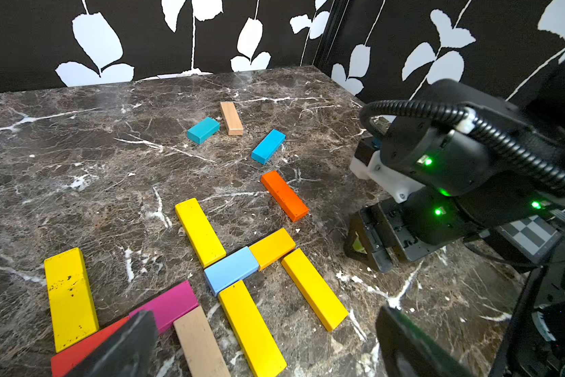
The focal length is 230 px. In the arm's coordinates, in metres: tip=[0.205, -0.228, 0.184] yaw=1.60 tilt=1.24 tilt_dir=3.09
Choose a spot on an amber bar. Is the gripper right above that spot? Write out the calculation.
Amber bar: pixel (272, 248)
Where the gripper would land: (226, 375)
Offset right in the picture ≈ 0.047 m
Offset up in the picture ≈ 0.125 m
Picture right, in the arm's axes = (cos(yaw), sin(yaw)) = (cos(1.60), sin(1.60)) = (-0.029, 1.000)
Picture up, in the arm's axes = (-sin(yaw), cos(yaw)) = (-1.000, -0.029)
Move = offset right × picture right + offset up × picture up = 0.047 × (-0.029, 1.000) + 0.125 × (-1.000, -0.029) = (-0.126, 0.043) m
Target = tip + move = (0.205, -0.228) + (-0.126, 0.043) = (0.079, -0.185) m
Distance to move = √((-0.126)² + 0.043²) = 0.133 m
Lined up (within 0.02 m)? 0.133 ≥ 0.02, so no
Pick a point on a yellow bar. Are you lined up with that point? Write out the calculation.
Yellow bar: pixel (70, 298)
Where the gripper would land: (226, 375)
Offset right in the picture ≈ -0.156 m
Offset up in the picture ≈ 0.052 m
Picture right, in the arm's axes = (cos(yaw), sin(yaw)) = (cos(1.60), sin(1.60)) = (-0.029, 1.000)
Picture up, in the arm's axes = (-sin(yaw), cos(yaw)) = (-1.000, -0.029)
Move = offset right × picture right + offset up × picture up = -0.156 × (-0.029, 1.000) + 0.052 × (-1.000, -0.029) = (-0.047, -0.158) m
Target = tip + move = (0.205, -0.228) + (-0.047, -0.158) = (0.158, -0.386) m
Distance to move = √((-0.047)² + (-0.158)²) = 0.165 m
Lined up (within 0.02 m)? 0.165 ≥ 0.02, so no
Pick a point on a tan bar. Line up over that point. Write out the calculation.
Tan bar: pixel (205, 354)
Where the gripper would land: (226, 375)
Offset right in the picture ≈ -0.022 m
Offset up in the picture ≈ 0.015 m
Picture right, in the arm's axes = (cos(yaw), sin(yaw)) = (cos(1.60), sin(1.60)) = (-0.029, 1.000)
Picture up, in the arm's axes = (-sin(yaw), cos(yaw)) = (-1.000, -0.029)
Move = offset right × picture right + offset up × picture up = -0.022 × (-0.029, 1.000) + 0.015 × (-1.000, -0.029) = (-0.014, -0.022) m
Target = tip + move = (0.205, -0.228) + (-0.014, -0.022) = (0.191, -0.250) m
Distance to move = √((-0.014)² + (-0.022)²) = 0.026 m
Lined up already (within 0.02 m)? 0.026 ≥ 0.02, so no
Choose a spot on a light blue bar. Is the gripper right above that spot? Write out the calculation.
Light blue bar: pixel (231, 269)
Where the gripper would land: (226, 375)
Offset right in the picture ≈ -0.003 m
Offset up in the picture ≈ 0.092 m
Picture right, in the arm's axes = (cos(yaw), sin(yaw)) = (cos(1.60), sin(1.60)) = (-0.029, 1.000)
Picture up, in the arm's axes = (-sin(yaw), cos(yaw)) = (-1.000, -0.029)
Move = offset right × picture right + offset up × picture up = -0.003 × (-0.029, 1.000) + 0.092 × (-1.000, -0.029) = (-0.092, -0.006) m
Target = tip + move = (0.205, -0.228) + (-0.092, -0.006) = (0.113, -0.234) m
Distance to move = √((-0.092)² + (-0.006)²) = 0.092 m
Lined up (within 0.02 m)? 0.092 ≥ 0.02, so no
